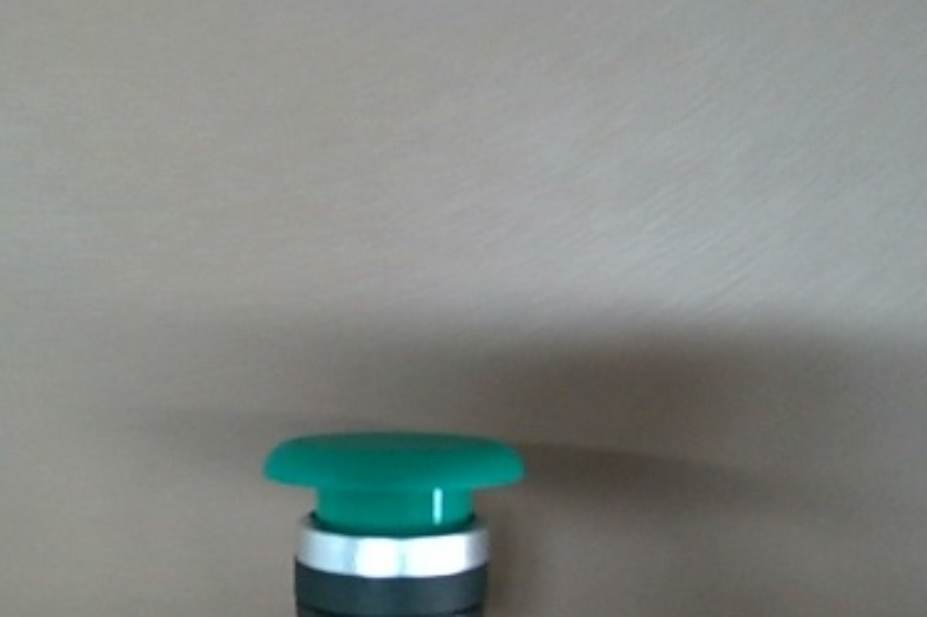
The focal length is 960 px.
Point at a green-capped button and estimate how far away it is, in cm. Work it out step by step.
Location: (384, 483)
Endpoints: (284, 484), (510, 484)
Span in the image = 510 − 284 = 226 px
Physical span ≈ 3.4 cm
Depth = focal length × physical span ÷ span in the image = 960 × 3.4 ÷ 226 = 14.4 cm
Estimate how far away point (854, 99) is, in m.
0.153
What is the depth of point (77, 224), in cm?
18.2
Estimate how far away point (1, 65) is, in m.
0.181
